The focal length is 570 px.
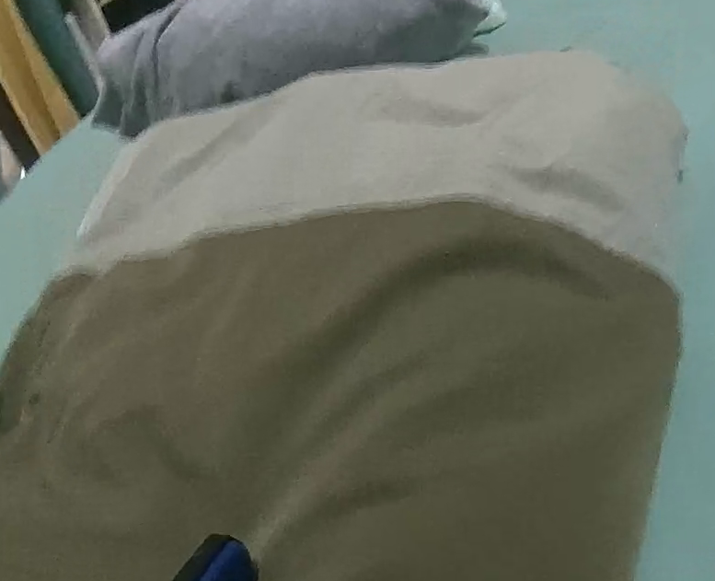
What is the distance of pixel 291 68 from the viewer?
385mm

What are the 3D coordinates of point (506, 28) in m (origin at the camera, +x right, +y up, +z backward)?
(0.113, 0.228, -0.438)

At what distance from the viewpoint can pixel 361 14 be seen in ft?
1.198

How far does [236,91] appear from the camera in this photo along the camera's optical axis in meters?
0.393

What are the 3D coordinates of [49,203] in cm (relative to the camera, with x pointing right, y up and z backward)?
(-30.8, 9.4, -49.6)

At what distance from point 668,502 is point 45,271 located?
0.422 metres

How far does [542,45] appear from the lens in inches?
15.30

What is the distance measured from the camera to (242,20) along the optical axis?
369 millimetres

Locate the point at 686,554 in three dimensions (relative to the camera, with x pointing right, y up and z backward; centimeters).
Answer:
(8.7, -7.1, -12.2)

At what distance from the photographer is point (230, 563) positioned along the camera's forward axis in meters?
0.099

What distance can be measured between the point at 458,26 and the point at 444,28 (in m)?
0.011

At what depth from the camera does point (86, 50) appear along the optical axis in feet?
4.655

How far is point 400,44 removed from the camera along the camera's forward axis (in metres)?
0.385

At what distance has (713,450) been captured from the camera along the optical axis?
139 mm
